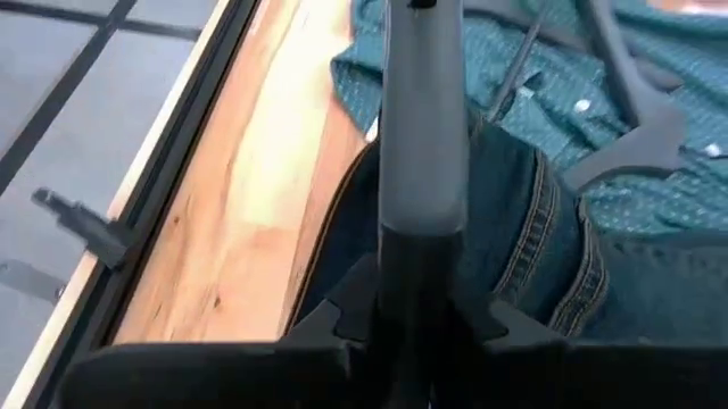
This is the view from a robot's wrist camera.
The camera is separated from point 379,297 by 7.2 centimetres.
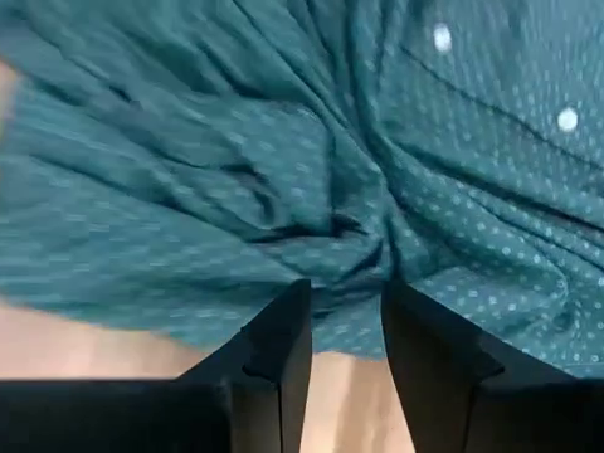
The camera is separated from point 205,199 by 17.6 centimetres.
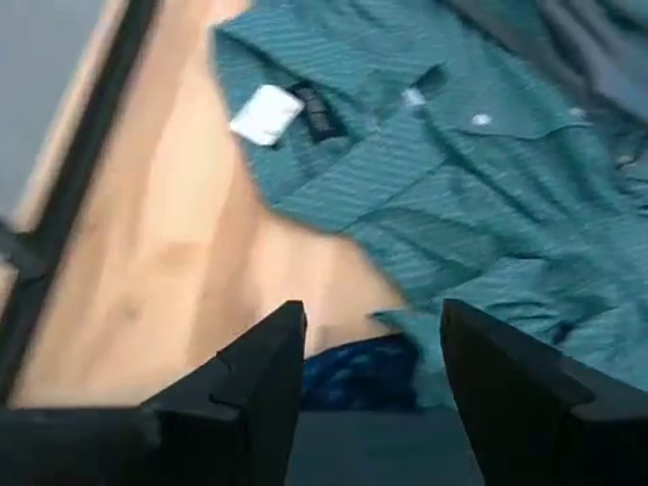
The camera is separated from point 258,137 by 35.0 centimetres.
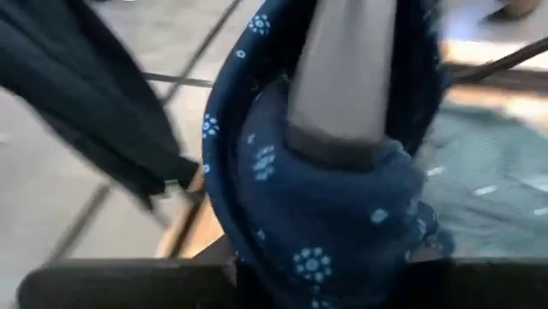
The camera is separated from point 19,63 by 28.1 centimetres.
